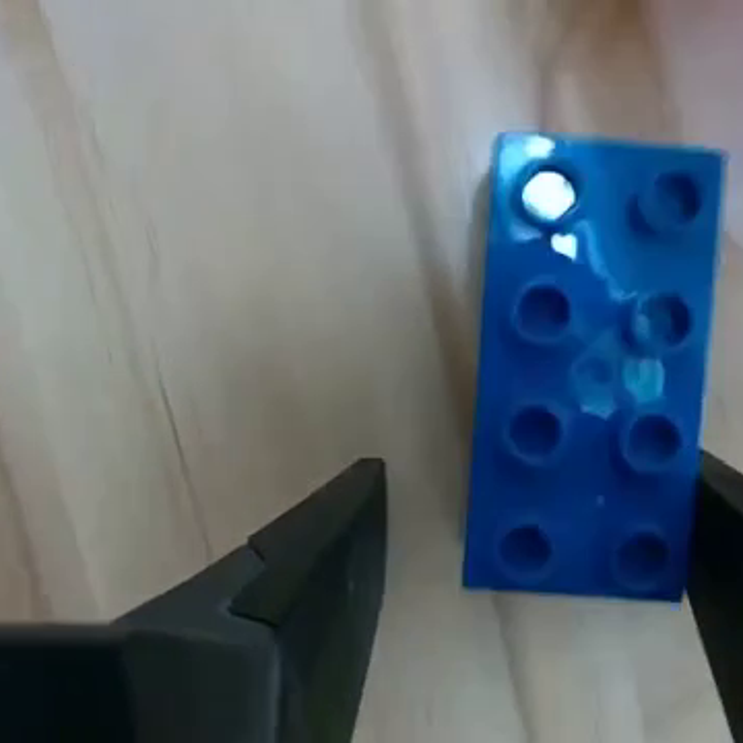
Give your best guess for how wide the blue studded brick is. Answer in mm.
The blue studded brick: about 31 millimeters.

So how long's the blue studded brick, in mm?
Estimated 62 millimeters.

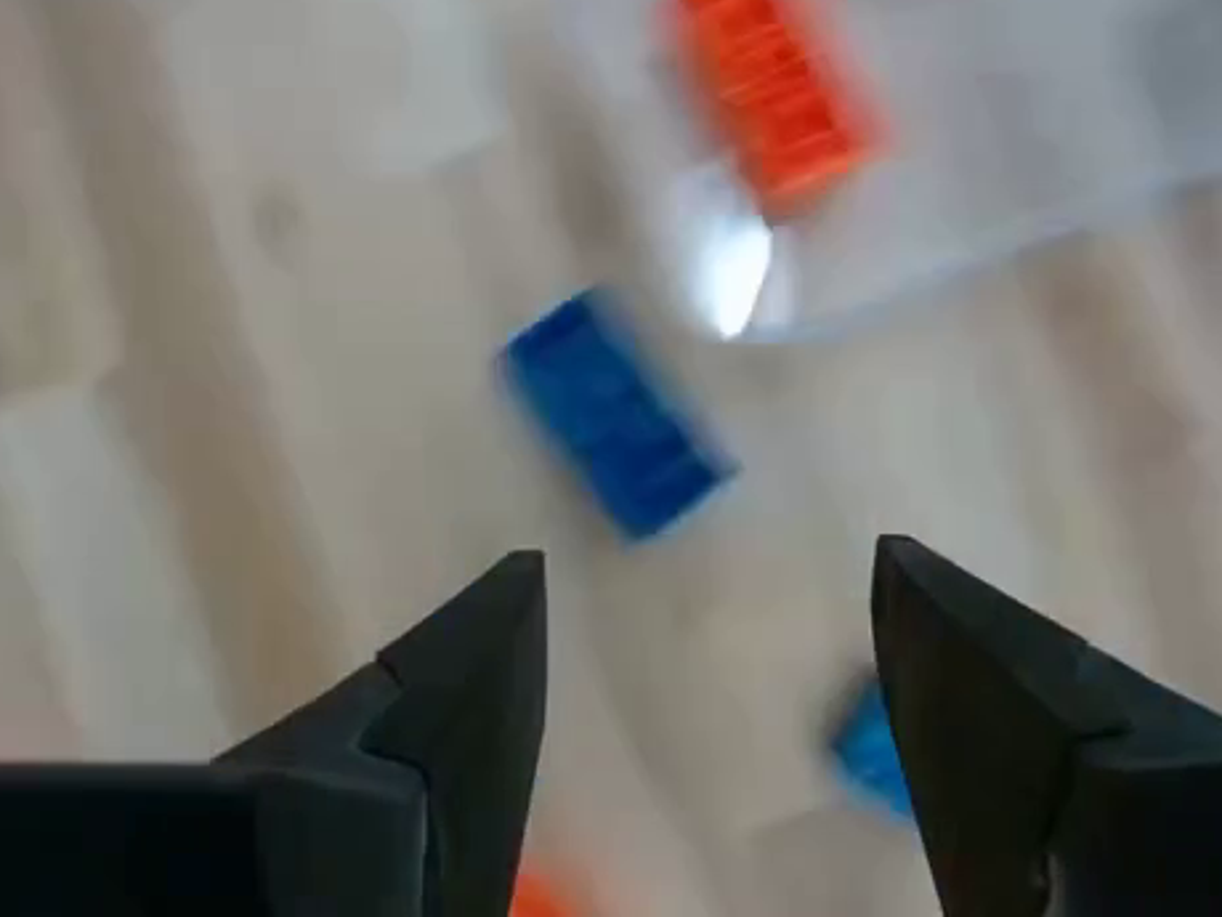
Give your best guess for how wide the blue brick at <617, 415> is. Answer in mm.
The blue brick at <617, 415>: about 32 millimeters.

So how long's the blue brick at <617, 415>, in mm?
Estimated 66 millimeters.

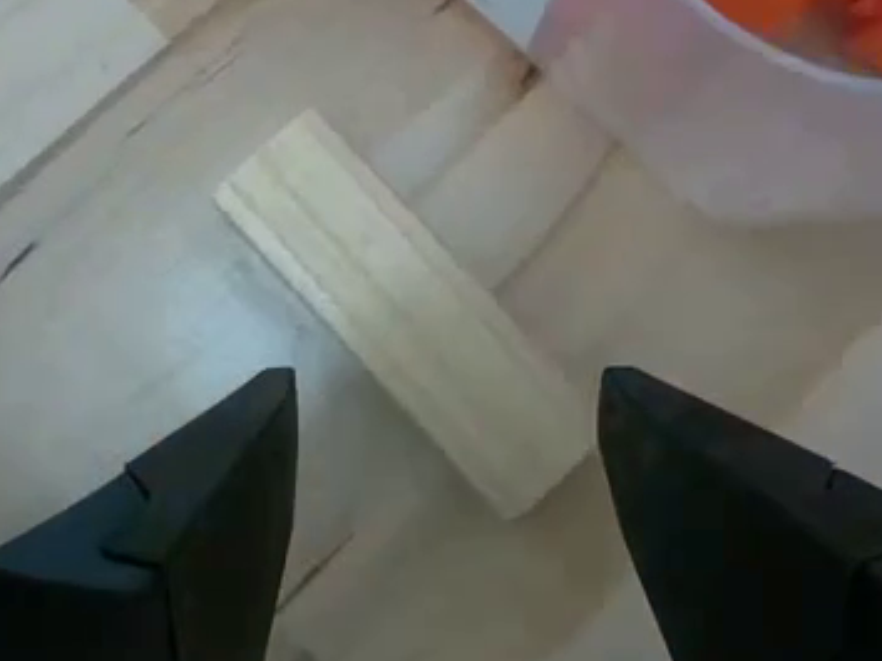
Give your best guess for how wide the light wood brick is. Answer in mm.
The light wood brick: about 23 millimeters.

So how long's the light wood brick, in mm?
Estimated 76 millimeters.

